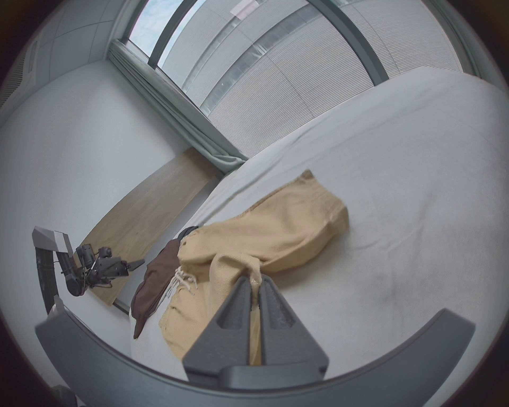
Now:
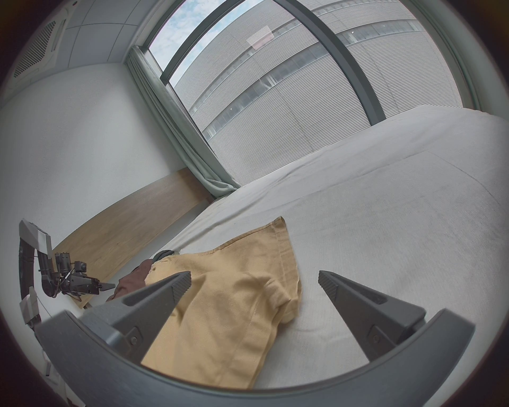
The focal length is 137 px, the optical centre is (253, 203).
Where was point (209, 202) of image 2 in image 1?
[219, 178]
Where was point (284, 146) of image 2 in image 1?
[289, 112]
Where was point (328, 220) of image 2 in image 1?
[355, 164]
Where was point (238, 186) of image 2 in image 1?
[247, 158]
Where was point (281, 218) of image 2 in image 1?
[308, 170]
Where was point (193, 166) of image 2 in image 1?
[198, 145]
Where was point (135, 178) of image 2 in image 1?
[143, 167]
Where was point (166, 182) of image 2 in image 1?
[173, 165]
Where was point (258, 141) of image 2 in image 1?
[261, 110]
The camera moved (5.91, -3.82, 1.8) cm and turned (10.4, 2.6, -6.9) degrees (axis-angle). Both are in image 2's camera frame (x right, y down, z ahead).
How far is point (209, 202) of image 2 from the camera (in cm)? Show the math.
In image 1: (219, 178)
Lens distortion: small
Without the rotation = (219, 178) rotated by (-10.4, -2.6, 6.9) degrees = (215, 199)
Shift in x = 215 − 209 = 6 px, too small to triangulate
Estimated depth ≈ 146.8 cm
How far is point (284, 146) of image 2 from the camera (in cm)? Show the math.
In image 1: (289, 112)
Lens distortion: too large to triangulate
Estimated depth ≈ 103.4 cm
